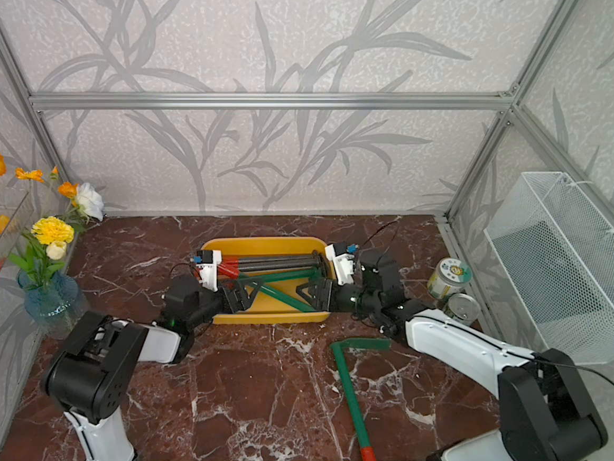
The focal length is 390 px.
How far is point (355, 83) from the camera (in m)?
0.958
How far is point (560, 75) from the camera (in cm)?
85.1
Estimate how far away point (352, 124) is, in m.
1.043
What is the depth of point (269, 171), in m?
1.163
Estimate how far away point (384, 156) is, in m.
1.124
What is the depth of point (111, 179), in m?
1.170
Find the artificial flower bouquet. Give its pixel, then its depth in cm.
(54, 229), 77.2 cm
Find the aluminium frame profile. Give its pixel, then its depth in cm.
(41, 102), 95.0 cm
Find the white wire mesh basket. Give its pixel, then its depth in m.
(602, 313), 0.608 m
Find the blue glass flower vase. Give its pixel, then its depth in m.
(50, 300), 0.891 m
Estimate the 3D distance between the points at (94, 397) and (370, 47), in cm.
89.5
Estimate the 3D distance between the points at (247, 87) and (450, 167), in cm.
64.5
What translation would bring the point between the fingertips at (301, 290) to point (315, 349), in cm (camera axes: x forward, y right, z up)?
8.1, 4.4, -15.2
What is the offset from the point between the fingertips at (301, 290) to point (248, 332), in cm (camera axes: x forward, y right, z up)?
11.1, -11.8, -11.8
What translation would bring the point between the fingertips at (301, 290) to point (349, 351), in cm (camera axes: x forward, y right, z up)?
7.2, 12.4, -15.4
